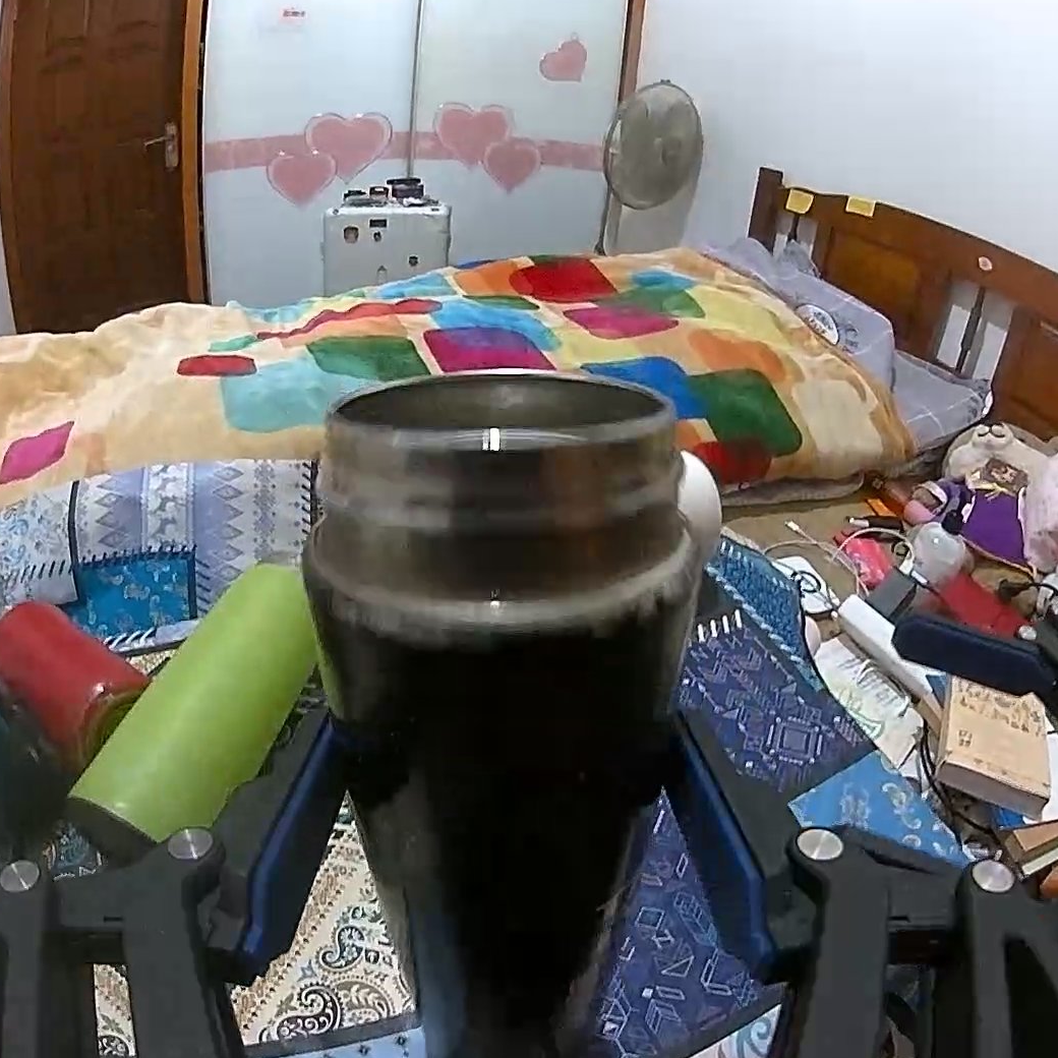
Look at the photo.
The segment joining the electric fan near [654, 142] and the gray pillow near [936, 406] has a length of 1.118 meters.
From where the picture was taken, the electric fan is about 1.494 meters away.
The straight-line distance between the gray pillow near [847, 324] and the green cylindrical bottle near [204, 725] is 1.310 meters.
